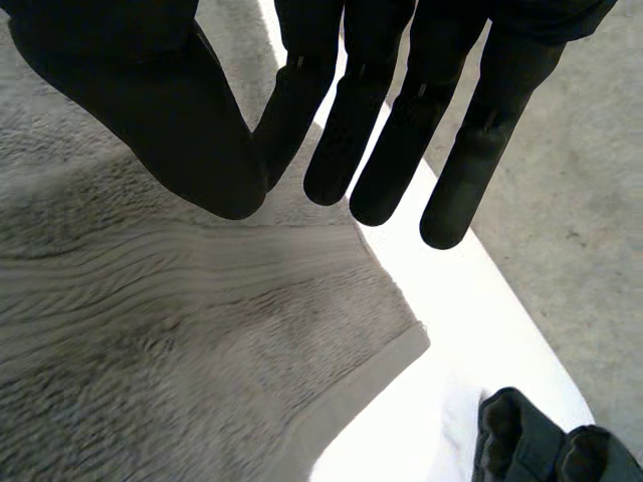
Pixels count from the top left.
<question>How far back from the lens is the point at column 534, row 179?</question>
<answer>~539 mm.</answer>
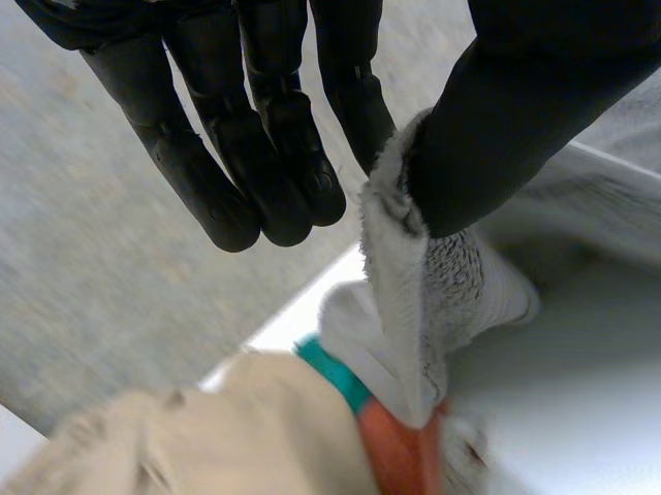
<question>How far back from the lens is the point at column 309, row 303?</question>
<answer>~586 mm.</answer>
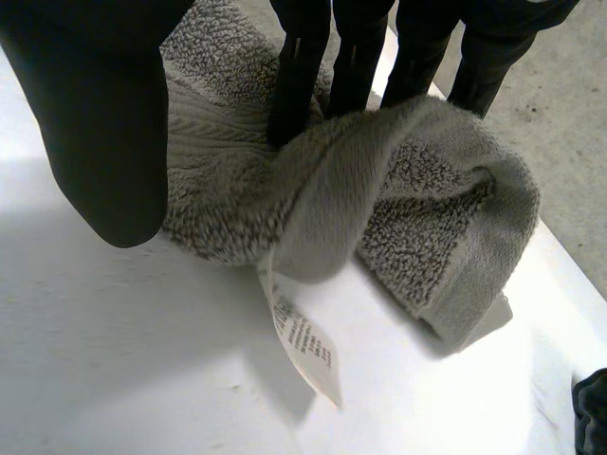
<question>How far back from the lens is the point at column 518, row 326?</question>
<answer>~251 mm.</answer>
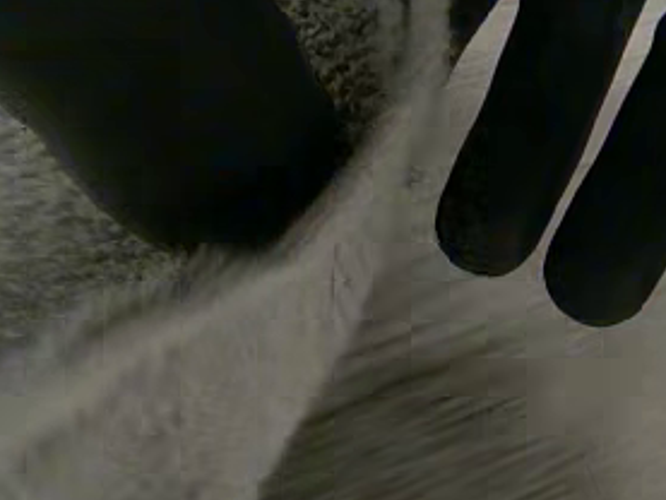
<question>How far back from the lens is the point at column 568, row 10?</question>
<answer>~125 mm.</answer>
